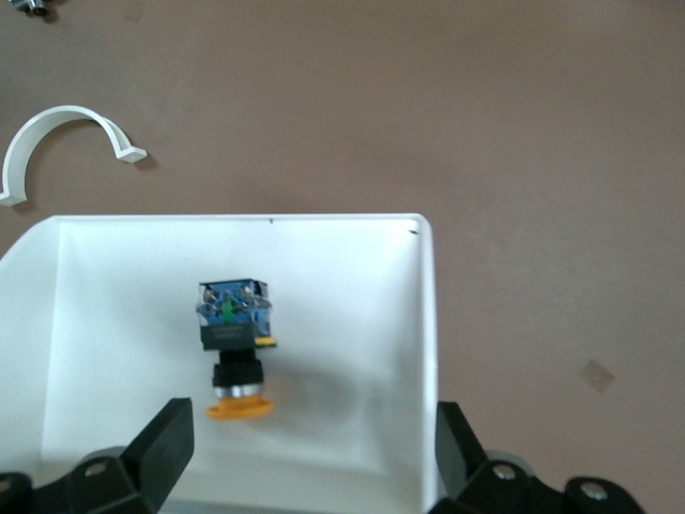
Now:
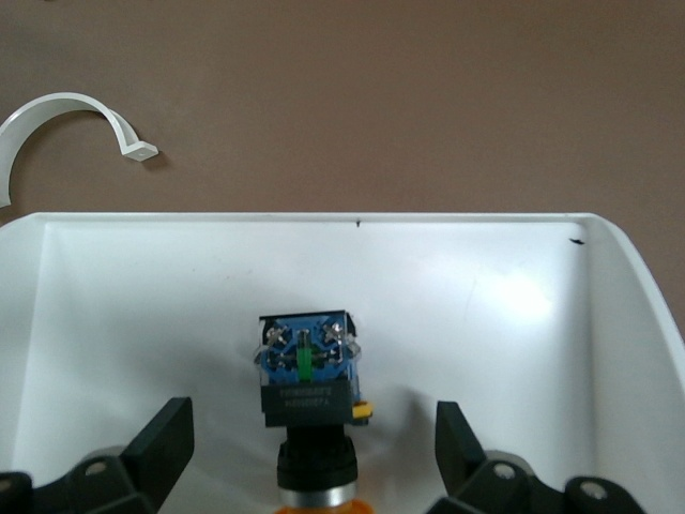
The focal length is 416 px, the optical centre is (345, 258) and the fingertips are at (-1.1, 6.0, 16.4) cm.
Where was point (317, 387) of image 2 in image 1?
[234, 326]
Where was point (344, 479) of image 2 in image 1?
[253, 382]
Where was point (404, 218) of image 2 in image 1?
[301, 217]
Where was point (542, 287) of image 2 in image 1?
[391, 263]
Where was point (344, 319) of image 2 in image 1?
[251, 284]
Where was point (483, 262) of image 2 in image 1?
[353, 246]
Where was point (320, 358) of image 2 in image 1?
[237, 308]
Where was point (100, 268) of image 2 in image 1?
[100, 255]
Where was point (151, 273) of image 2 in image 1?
[135, 258]
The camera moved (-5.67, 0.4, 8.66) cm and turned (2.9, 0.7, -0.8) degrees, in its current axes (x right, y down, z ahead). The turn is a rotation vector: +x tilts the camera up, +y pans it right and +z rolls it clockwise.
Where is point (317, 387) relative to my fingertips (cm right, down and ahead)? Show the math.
In image 1: (234, 326)
Lens distortion: small
Corrected for the turn = (234, 326) rotated by (-2.9, -0.7, 0.8) degrees = (226, 346)
Shift in x = 226 − 317 = -91 px
Pixels from centre = 226 − 345 = -119 px
Depth = (focal length × move right − pixels from centre × move ahead) ÷ shift = (416 × (-5.67) − (-119) × 8.66) ÷ (-91) = (-2358.72 − (-1030.54)) ÷ (-91) = -1328.18 ÷ (-91) = 14.6 cm
Right of the camera = (x − centre x) × depth ÷ focal length = (317 − 345) × 14.6 ÷ 416 = -1.0 cm
Down from the camera = (y − centre y) × depth ÷ focal length = (387 − 258) × 14.6 ÷ 416 = 4.5 cm
Offset = (right, down, depth) − fingertips = (-1.0, 4.5, 14.6) − (-1.1, 6.0, 16.4) = (0.1, -1.5, -1.8) cm
Between the fingers? maybe
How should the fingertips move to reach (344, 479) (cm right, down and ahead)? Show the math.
In image 1: (253, 382)
Lens distortion: small
Corrected for the turn = (253, 382) rotated by (-2.9, -0.7, 0.8) degrees = (244, 404)
Shift in x = 244 − 344 = -100 px
Pixels from centre = 244 − 345 = -101 px
Depth = (focal length × move right − pixels from centre × move ahead) ÷ shift = (416 × (-5.67) − (-101) × 8.66) ÷ (-100) = (-2358.72 − (-874.66)) ÷ (-100) = -1484.06 ÷ (-100) = 14.8 cm
Right of the camera = (x − centre x) × depth ÷ focal length = (344 − 345) × 14.8 ÷ 416 = 0.0 cm
Down from the camera = (y − centre y) × depth ÷ focal length = (479 − 258) × 14.8 ÷ 416 = 7.9 cm
Offset = (right, down, depth) − fingertips = (0.0, 7.9, 14.8) − (-1.1, 6.0, 16.4) = (1.1, 1.9, -1.6) cm
Between the fingers? maybe
